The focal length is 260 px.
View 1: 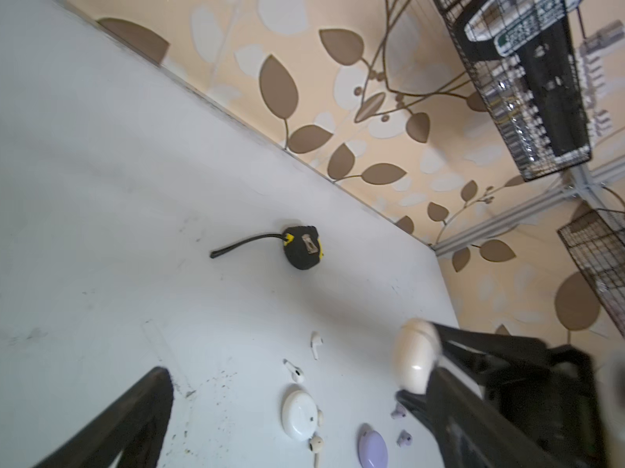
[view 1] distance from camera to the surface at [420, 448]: 460 millimeters
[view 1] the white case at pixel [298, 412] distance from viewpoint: 316 millimeters
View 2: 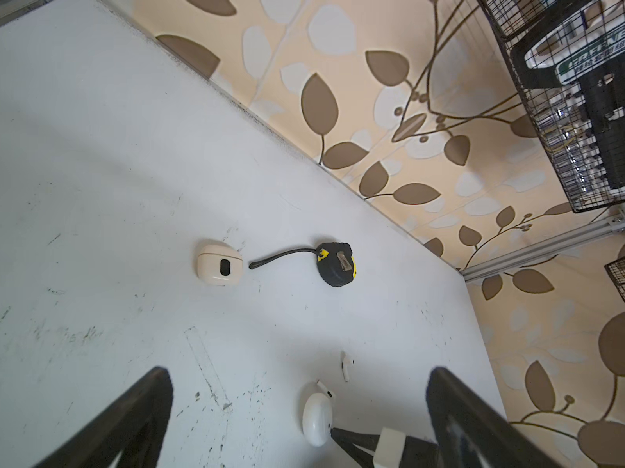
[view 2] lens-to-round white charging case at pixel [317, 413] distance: 311 millimeters
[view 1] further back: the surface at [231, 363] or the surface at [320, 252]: The surface at [320, 252]
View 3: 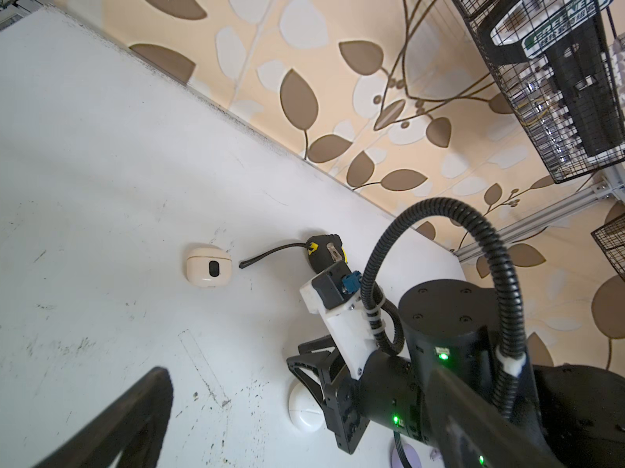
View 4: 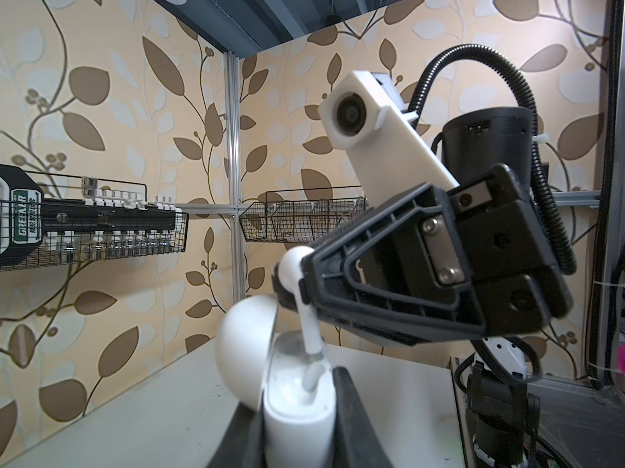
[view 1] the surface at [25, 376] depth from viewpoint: 194 millimeters
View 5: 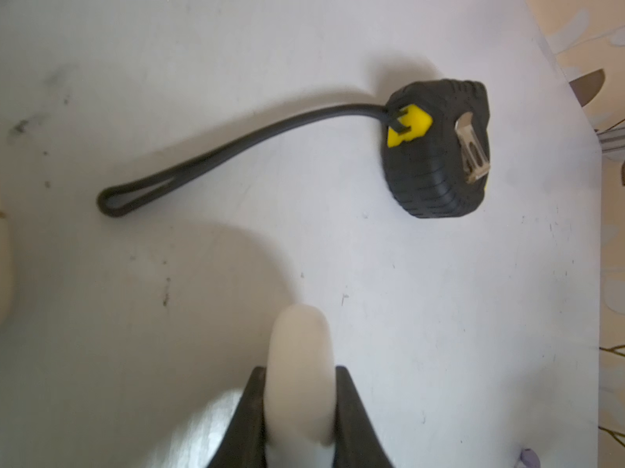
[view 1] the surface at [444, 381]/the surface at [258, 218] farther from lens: The surface at [258, 218]
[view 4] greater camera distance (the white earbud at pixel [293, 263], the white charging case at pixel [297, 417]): The white earbud
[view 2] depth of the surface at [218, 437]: 248 millimeters
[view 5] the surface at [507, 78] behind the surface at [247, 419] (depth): 200 millimeters
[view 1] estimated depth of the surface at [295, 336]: 383 millimeters
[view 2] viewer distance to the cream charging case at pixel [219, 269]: 295 millimeters
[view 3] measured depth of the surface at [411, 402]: 207 millimeters
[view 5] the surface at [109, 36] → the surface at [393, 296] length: 160 millimeters
